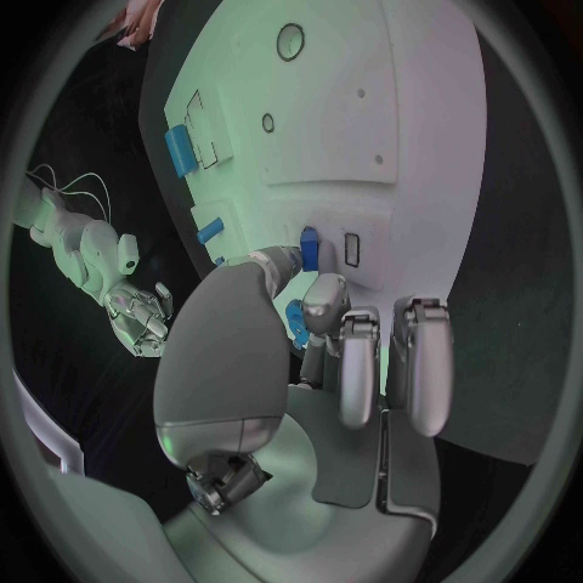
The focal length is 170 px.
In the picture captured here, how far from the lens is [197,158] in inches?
6.33

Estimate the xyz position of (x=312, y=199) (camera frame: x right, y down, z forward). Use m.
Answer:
(0.014, -0.058, 0.123)

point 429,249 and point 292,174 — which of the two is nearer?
point 429,249

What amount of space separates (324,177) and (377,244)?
0.051m

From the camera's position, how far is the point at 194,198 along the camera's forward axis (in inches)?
9.51

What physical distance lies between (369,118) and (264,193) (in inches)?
4.34

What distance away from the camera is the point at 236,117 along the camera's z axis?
4.57 inches

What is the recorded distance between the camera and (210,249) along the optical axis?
11.03 inches

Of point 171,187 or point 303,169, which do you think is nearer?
point 303,169

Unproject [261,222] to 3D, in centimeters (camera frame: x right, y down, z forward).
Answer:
(-3.6, -6.1, 17.4)

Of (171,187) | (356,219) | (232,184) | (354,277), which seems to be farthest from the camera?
(171,187)

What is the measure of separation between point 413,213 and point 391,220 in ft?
0.050

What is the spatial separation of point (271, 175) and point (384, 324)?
0.493 feet

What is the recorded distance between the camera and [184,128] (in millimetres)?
150

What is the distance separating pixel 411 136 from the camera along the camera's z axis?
61mm

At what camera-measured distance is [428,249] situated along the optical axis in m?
0.087

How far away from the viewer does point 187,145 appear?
0.161m

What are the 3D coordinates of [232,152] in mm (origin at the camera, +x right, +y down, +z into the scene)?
(-64, -116, 142)

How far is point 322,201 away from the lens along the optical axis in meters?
0.117

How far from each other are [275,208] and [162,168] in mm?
351

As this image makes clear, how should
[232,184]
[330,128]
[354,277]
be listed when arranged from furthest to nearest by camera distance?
[232,184], [354,277], [330,128]

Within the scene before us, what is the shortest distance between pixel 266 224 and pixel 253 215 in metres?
0.023

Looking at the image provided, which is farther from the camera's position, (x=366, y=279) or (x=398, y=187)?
(x=366, y=279)
